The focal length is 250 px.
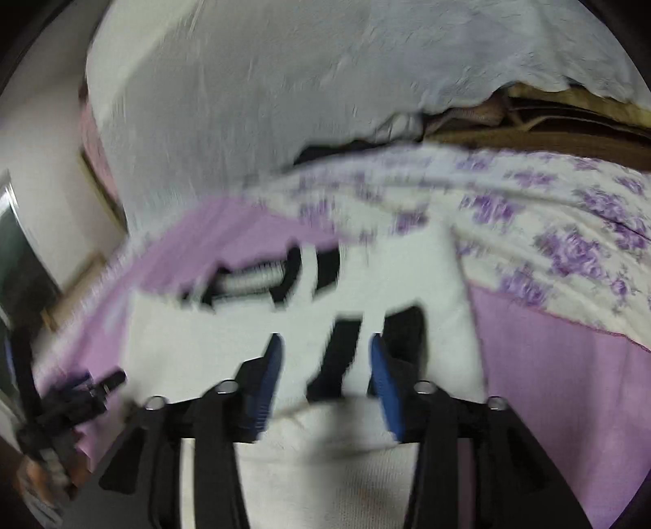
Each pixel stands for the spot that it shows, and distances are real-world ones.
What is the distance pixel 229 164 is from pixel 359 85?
413 millimetres

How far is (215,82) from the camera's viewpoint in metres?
0.437

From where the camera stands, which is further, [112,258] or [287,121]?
[112,258]

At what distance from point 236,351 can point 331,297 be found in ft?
0.303

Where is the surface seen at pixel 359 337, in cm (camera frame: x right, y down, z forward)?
(2.1, 3.9, 15.8)

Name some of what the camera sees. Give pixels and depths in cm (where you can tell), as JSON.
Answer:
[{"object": "sweater", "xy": [407, 285], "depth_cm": 16.8}, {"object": "floral sheet", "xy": [549, 228]}]

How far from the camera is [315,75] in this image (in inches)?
15.20

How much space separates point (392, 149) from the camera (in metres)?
0.401

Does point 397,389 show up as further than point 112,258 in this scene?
No

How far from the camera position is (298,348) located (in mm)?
172

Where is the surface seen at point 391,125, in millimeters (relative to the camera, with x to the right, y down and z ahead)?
(123, -293, 408)

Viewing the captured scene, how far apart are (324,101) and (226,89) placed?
262 millimetres

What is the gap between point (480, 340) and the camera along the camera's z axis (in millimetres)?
133

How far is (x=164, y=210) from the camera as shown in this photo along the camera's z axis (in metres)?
0.756

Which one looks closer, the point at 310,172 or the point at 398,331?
the point at 398,331

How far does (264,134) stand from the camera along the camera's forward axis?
52.4 centimetres

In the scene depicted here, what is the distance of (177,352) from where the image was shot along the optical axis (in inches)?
8.70

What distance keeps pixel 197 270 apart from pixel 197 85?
52.0 centimetres
